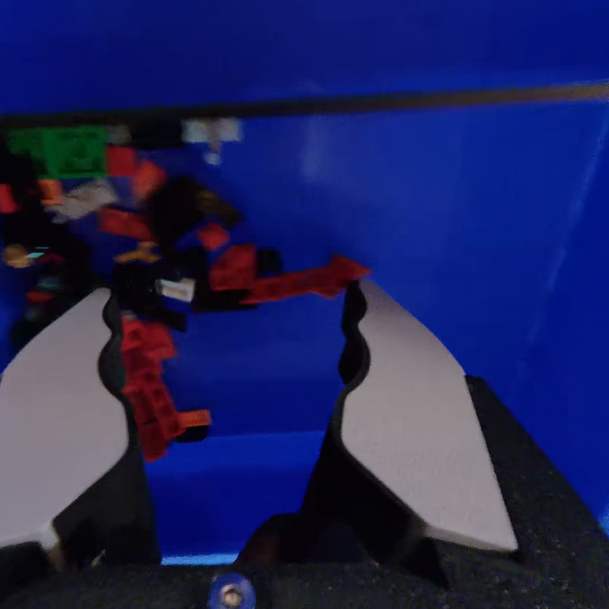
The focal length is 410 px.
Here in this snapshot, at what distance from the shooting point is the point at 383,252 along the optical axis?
0.485ft

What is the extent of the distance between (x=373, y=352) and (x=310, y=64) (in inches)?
3.22

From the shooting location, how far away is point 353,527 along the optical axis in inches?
2.83

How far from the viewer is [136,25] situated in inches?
4.13

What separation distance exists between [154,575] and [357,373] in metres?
0.062

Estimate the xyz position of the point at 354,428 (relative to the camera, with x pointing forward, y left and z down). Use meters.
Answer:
(0.078, -0.009, 0.023)

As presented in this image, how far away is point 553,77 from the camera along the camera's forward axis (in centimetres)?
13.3

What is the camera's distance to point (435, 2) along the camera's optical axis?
0.119 m

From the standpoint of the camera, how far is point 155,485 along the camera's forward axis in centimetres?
15.4

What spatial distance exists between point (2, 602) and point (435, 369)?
0.281 feet

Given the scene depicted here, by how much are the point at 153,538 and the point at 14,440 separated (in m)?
0.069

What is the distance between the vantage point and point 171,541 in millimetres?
137

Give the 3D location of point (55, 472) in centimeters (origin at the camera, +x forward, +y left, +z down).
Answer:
(6.2, 4.2, 2.8)

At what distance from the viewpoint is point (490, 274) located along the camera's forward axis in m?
0.158

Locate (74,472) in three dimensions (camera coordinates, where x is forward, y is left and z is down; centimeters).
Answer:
(6.2, 3.8, 2.8)

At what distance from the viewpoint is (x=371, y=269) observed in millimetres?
150
